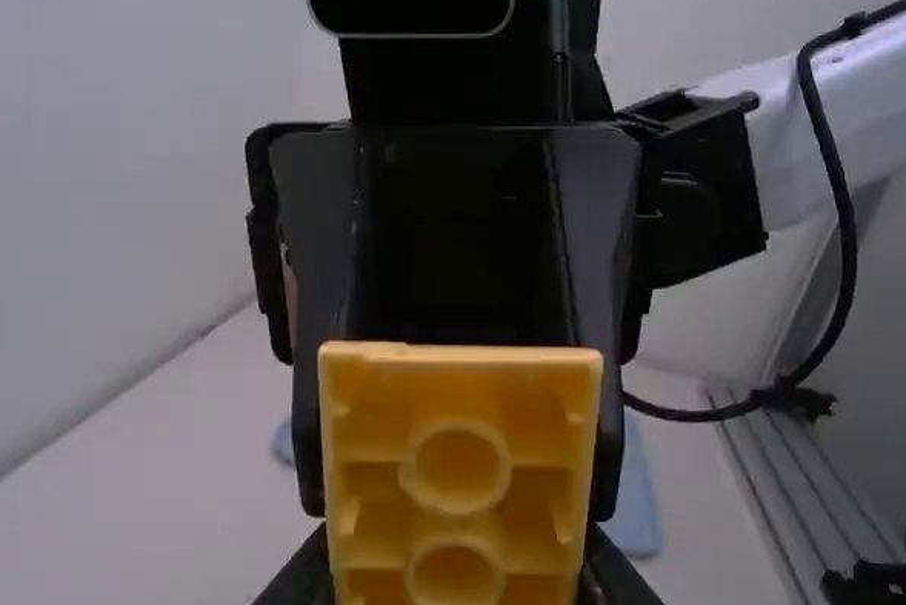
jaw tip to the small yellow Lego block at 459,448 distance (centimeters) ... 3.4
